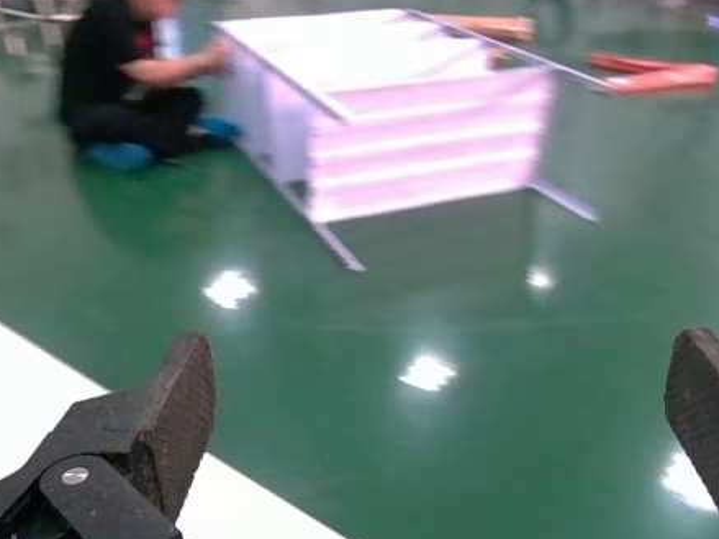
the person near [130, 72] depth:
276 centimetres
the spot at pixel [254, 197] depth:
262 centimetres
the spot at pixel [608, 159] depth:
287 centimetres
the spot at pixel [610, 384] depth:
171 centimetres
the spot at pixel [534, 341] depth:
187 centimetres
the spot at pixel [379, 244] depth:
230 centimetres
